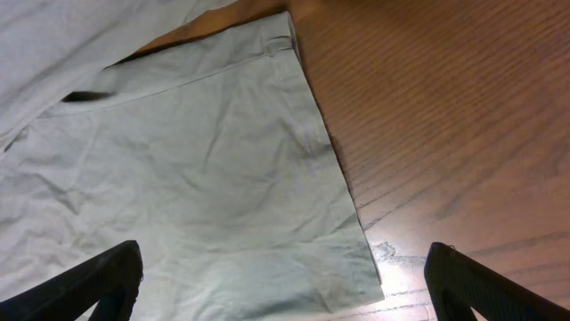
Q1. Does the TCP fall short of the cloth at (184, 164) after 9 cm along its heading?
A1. Yes.

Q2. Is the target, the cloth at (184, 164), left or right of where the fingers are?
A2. left

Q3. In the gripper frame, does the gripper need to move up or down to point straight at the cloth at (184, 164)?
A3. Down.

